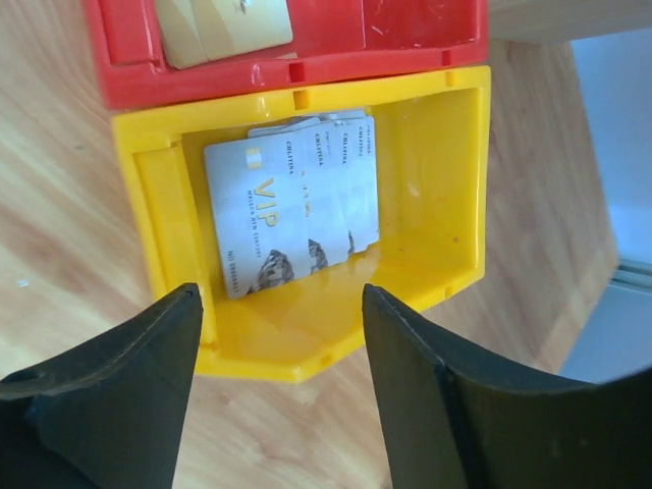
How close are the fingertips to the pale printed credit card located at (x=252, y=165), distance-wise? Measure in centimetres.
10.2 cm

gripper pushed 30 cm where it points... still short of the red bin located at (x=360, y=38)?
no

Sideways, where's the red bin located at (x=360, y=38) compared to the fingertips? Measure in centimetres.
5.1 cm right

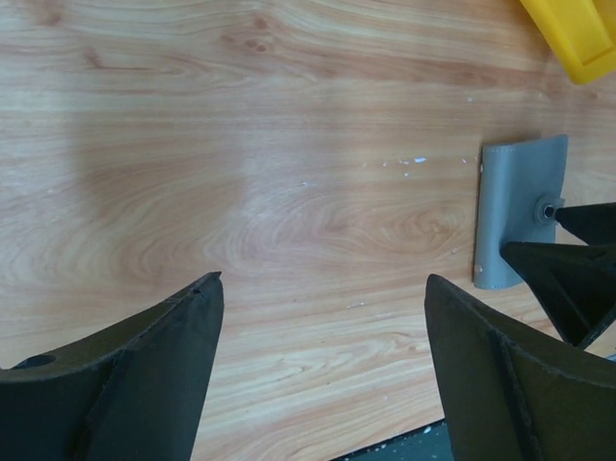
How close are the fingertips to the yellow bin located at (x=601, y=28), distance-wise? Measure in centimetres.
24.1 cm

